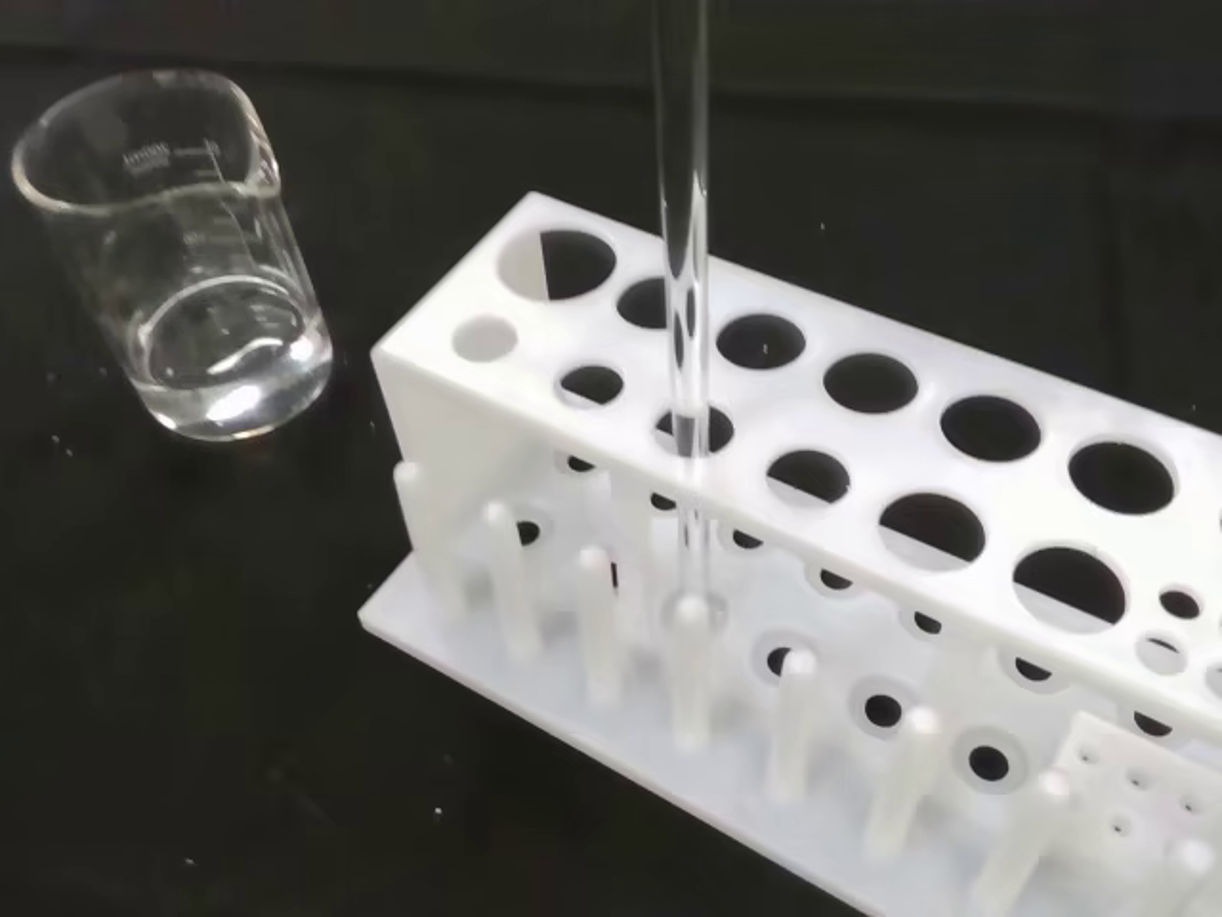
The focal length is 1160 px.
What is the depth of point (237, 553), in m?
0.36
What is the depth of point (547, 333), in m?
0.29
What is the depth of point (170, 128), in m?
0.36
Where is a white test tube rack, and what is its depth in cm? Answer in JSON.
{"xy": [940, 688], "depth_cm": 25.5}
